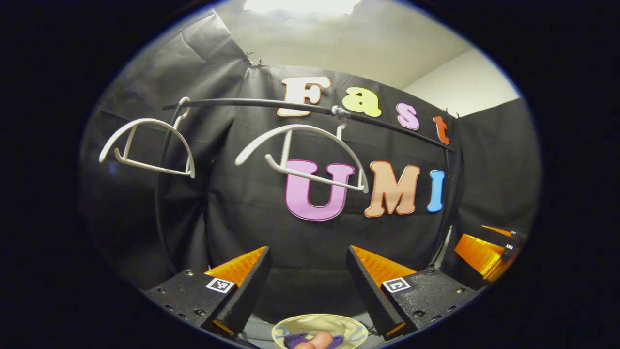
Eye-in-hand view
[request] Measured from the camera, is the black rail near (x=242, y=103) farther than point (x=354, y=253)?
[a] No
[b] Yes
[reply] b
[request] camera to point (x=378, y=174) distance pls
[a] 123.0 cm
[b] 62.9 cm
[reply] b
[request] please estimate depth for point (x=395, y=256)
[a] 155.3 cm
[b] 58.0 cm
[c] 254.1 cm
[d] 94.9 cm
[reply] b
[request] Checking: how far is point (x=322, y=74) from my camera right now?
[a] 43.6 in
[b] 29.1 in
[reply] b
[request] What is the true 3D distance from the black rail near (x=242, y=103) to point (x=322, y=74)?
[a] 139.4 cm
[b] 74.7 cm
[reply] b
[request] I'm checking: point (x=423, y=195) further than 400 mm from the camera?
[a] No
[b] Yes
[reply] b
